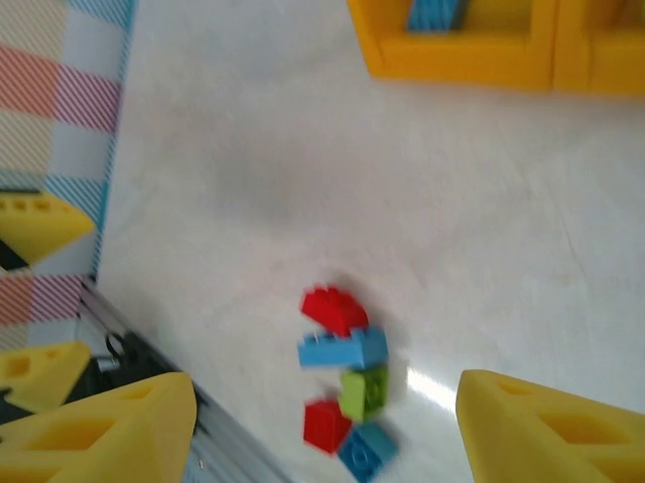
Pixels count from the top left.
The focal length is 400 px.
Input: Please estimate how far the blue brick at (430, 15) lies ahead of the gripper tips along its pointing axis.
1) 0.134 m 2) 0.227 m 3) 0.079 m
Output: 2
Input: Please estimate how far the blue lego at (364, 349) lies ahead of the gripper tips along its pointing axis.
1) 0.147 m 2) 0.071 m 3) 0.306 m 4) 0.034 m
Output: 1
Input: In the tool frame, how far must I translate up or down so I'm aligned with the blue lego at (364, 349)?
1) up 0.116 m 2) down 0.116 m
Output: 2
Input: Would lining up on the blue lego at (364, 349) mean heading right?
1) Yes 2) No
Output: 1
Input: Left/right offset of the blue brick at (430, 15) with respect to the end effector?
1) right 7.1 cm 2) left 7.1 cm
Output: 1
